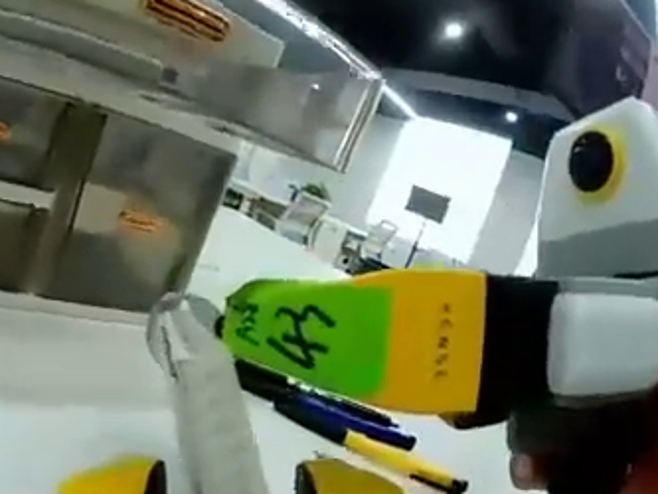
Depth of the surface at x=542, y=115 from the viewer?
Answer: approx. 161.3 inches
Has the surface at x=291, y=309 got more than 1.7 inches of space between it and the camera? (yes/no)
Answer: yes
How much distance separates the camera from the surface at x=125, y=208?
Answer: approx. 9.5 inches
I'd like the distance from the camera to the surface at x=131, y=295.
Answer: approx. 10.4 inches
